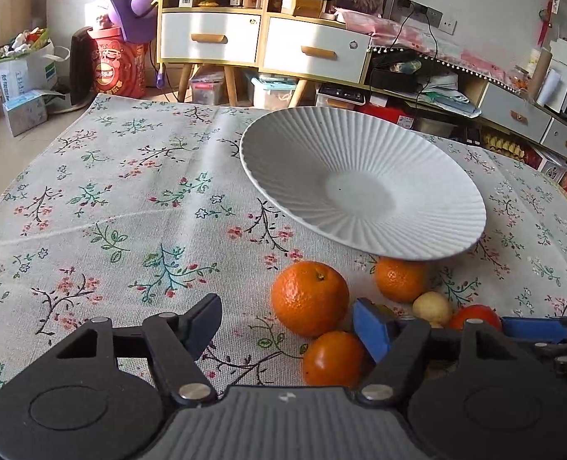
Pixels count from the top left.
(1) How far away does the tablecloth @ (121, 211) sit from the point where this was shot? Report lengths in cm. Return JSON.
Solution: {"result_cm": 21.5}
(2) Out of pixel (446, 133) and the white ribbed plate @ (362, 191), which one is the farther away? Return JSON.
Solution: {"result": "pixel (446, 133)"}
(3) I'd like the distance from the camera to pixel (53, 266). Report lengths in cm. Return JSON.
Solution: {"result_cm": 16.9}
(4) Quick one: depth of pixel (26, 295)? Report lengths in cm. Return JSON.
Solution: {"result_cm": 14.8}
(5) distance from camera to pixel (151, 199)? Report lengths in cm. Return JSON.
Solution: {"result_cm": 22.9}
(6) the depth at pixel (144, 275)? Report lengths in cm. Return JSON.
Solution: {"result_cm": 18.2}
